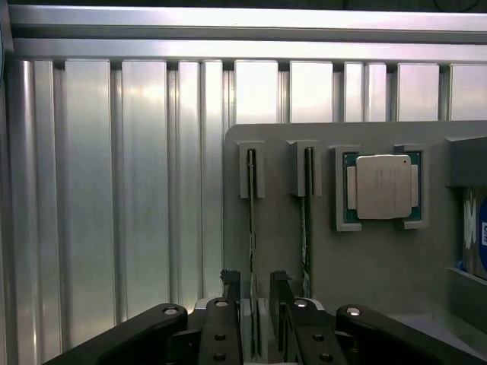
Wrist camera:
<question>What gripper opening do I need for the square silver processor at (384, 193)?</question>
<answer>Measured across, the square silver processor at (384, 193) comes to 3.8 cm.</answer>
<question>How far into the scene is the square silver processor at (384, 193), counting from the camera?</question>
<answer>Seen from the camera, the square silver processor at (384, 193) lies at a depth of 19.9 cm.</answer>
